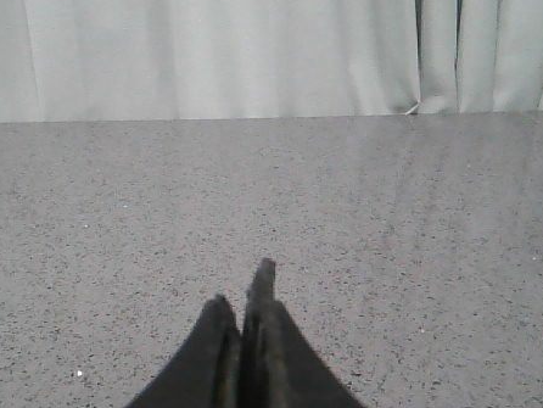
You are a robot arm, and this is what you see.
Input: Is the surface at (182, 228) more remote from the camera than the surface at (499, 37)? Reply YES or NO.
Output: NO
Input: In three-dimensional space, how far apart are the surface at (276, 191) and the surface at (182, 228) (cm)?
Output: ~12.0 cm
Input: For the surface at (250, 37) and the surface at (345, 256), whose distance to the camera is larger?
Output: The surface at (250, 37)
